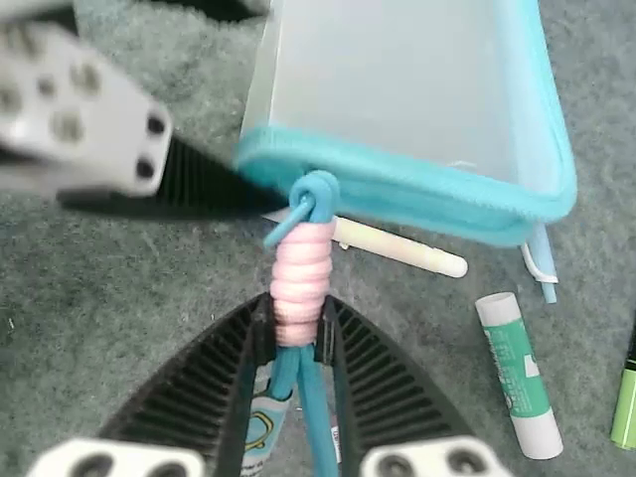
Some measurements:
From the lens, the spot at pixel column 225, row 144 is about 227 millimeters away.
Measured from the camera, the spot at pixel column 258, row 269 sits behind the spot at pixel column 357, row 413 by 134 millimeters.
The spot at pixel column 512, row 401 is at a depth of 225 millimeters.
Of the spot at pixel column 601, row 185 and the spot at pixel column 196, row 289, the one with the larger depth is the spot at pixel column 601, row 185.
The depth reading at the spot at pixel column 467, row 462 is 75 millimeters.
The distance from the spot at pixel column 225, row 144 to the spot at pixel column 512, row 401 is 194 millimeters.
